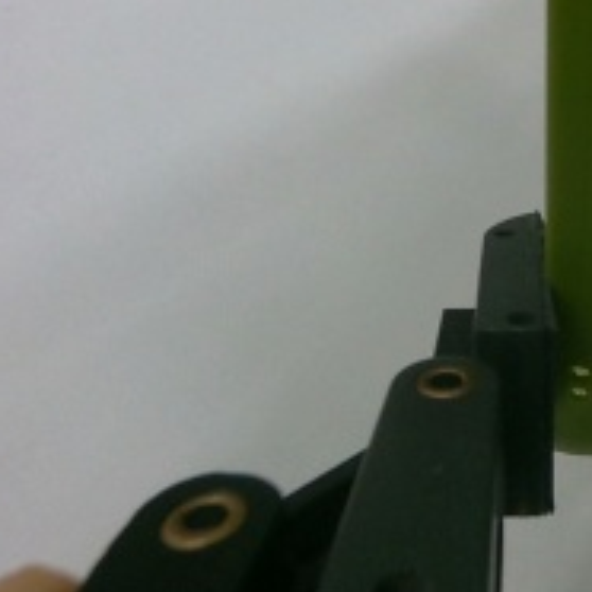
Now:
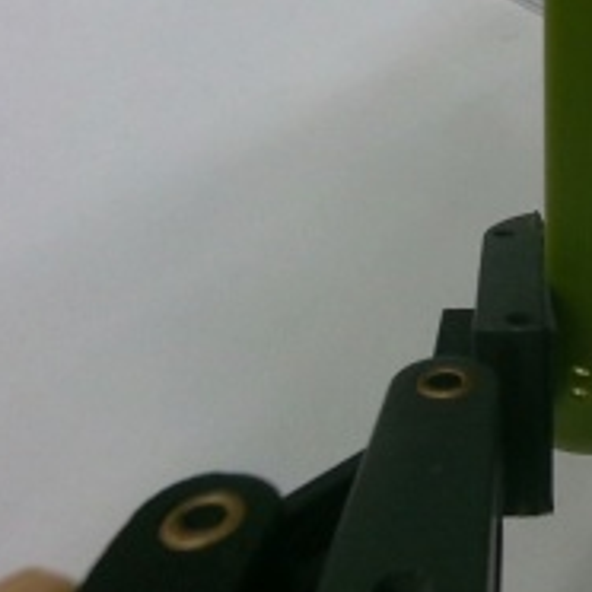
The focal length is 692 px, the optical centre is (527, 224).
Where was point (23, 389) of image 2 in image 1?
[103, 370]
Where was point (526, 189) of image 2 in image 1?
hidden
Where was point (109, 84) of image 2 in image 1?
[170, 76]
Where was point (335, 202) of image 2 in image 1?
[395, 193]
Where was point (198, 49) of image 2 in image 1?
[255, 43]
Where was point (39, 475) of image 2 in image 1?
[123, 453]
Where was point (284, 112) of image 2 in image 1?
[341, 105]
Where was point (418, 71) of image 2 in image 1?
[470, 66]
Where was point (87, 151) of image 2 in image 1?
[152, 141]
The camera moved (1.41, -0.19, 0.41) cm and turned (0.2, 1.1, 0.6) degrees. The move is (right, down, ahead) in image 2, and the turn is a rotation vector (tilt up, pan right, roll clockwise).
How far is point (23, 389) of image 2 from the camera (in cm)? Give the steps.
Match in image 1: (103, 370)
Lens distortion: too large to triangulate
Depth: about 18.1 cm
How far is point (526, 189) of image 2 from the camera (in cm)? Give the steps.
Match in image 1: hidden, so can't triangulate
Depth: about 23.4 cm
